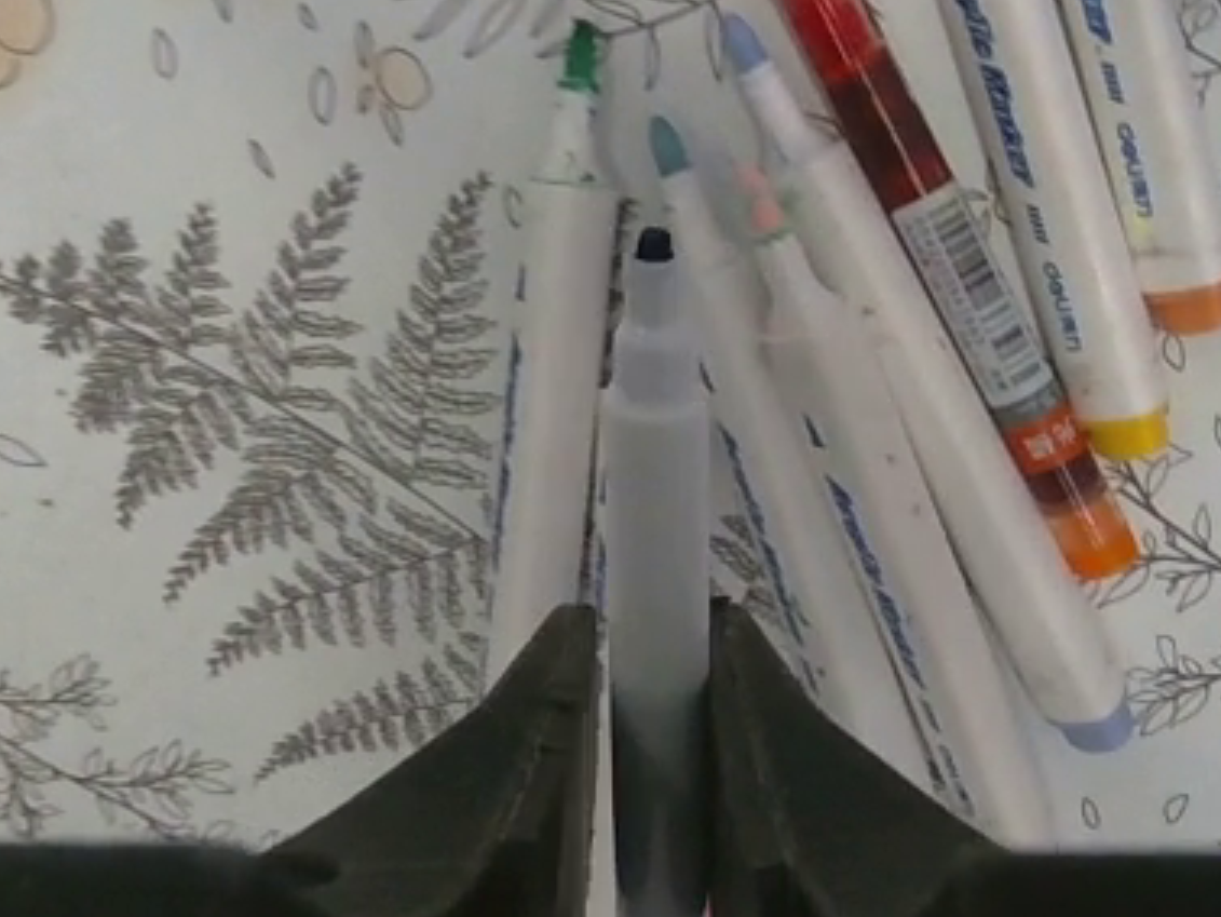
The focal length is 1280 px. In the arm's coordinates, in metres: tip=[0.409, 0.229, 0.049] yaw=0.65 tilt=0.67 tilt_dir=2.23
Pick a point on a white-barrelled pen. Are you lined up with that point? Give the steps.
White-barrelled pen: pixel (655, 458)
Going straight down, the gripper lands at: (650, 631)
Gap right in the picture ≈ 0.001 m
Gap up in the picture ≈ 0.028 m
Picture right, in the arm's axes = (cos(yaw), sin(yaw)) = (cos(0.65), sin(0.65)) = (0.796, 0.605)
Picture up, in the arm's axes = (-sin(yaw), cos(yaw)) = (-0.605, 0.796)
Move = gap right × picture right + gap up × picture up = 0.001 × (0.796, 0.605) + 0.028 × (-0.605, 0.796) = (-0.016, 0.023) m
Goal = tip + move = (0.409, 0.229) + (-0.016, 0.023) = (0.393, 0.252) m
Length of the move = √((-0.016)² + 0.023²) = 0.028 m
Lined up (within 0.02 m)? 0.028 ≥ 0.02, so no
